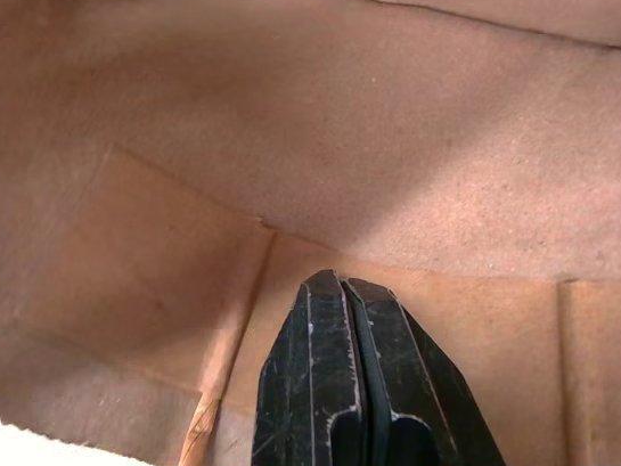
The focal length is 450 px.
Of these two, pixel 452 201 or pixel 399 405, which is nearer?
pixel 399 405

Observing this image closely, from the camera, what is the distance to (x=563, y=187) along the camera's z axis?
11.3cm

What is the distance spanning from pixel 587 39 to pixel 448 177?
60 mm

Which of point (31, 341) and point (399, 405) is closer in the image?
point (399, 405)

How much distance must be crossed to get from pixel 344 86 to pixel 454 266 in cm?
5.8

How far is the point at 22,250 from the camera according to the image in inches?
3.97

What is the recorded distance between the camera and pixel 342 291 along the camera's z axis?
0.275 ft

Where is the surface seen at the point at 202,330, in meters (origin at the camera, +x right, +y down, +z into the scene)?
(-0.025, 0.022, 0.103)

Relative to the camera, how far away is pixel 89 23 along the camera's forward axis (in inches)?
5.04

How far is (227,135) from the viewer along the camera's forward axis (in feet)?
0.396

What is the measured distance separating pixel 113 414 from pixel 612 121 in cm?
14.1

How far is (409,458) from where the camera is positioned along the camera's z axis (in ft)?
0.198

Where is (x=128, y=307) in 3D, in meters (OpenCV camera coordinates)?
(-0.042, 0.017, 0.102)

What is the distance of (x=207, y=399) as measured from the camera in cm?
9.6

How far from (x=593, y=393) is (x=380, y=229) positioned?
5.8cm

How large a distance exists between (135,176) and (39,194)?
2.3 centimetres

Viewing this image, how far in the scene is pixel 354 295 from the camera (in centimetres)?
8.3

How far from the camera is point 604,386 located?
0.091 meters

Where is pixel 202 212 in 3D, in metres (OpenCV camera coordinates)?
(-0.027, -0.005, 0.114)

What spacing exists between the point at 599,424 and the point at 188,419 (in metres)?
0.084

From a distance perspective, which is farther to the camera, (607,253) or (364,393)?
(607,253)
